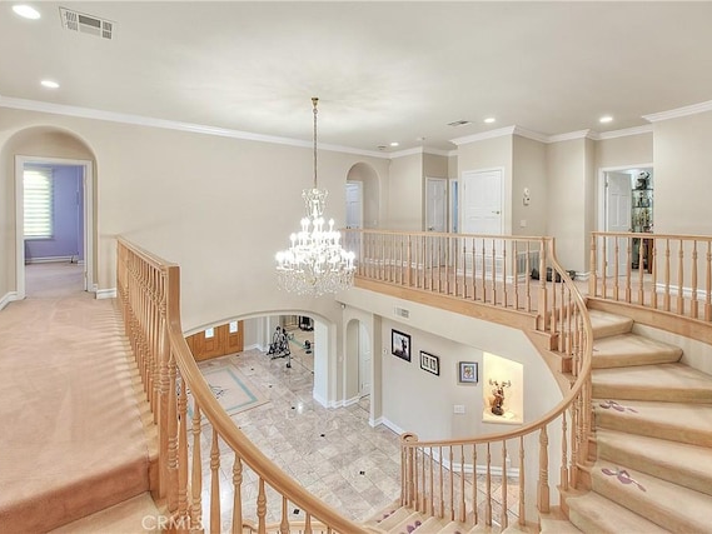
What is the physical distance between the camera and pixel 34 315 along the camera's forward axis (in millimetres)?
4249

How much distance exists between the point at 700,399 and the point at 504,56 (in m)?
3.77

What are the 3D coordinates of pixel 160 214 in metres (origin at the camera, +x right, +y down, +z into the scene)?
(-3.11, -0.84, 5.87)

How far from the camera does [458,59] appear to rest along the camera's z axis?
147 inches

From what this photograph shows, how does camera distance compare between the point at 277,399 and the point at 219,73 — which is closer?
the point at 219,73

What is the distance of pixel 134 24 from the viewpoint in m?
3.00

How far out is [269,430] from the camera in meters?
7.75

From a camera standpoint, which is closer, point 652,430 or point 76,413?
point 76,413

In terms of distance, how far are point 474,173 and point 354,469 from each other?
5.82 meters

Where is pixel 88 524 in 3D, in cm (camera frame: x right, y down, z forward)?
(-116, 111, 158)

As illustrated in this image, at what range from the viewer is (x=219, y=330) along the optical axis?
12037 mm

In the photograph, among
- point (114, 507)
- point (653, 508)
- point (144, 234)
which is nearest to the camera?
point (114, 507)

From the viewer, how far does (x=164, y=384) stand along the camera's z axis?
5.40ft

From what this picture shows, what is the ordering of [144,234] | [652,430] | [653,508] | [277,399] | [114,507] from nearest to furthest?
[114,507] < [653,508] < [652,430] < [144,234] < [277,399]

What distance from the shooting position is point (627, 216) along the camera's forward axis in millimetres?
7487

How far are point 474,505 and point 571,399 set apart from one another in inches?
53.7

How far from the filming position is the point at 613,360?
4.15m

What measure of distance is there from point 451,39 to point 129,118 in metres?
4.67

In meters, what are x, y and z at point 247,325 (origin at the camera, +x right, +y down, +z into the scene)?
(-3.73, 2.00, 12.71)

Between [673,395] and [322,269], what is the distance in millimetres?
3818

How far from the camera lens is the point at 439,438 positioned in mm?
7221

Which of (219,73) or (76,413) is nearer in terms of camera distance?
(76,413)

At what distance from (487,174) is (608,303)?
3.07 metres
